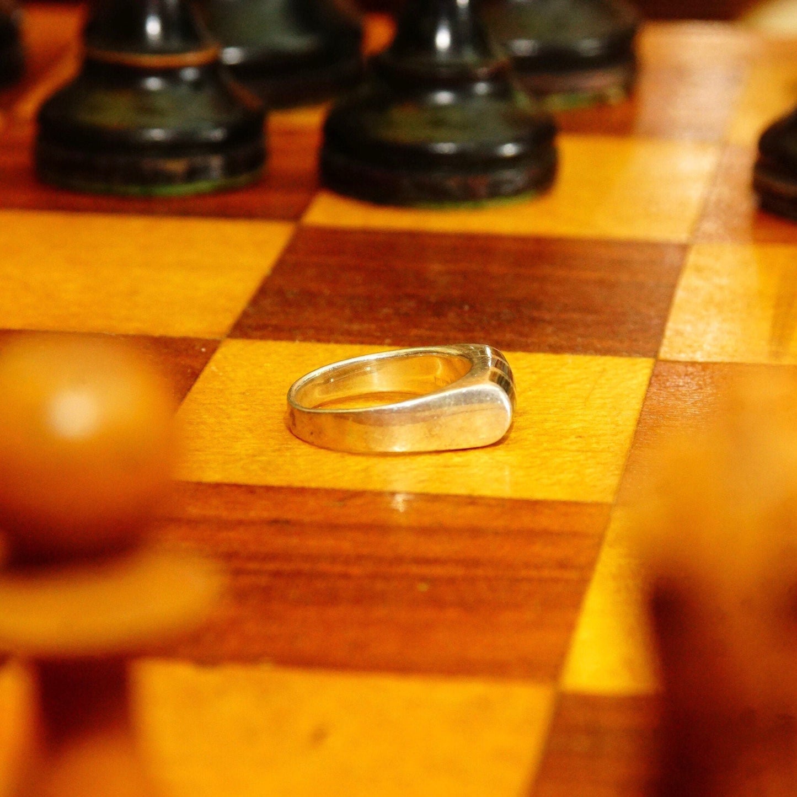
Prompt: how long the pawn base at (436, 181) in real life
Response: 2.9 centimeters.

Prompt: how long the silver ring in real life
Response: 2.1 centimeters.

Prompt: How far away from the viewer does the pawn base at (436, 181) sit?
Response: 27.9 centimeters.

Prompt: What's the distance to the silver ring from the camera position?
Response: 20.4 centimeters.

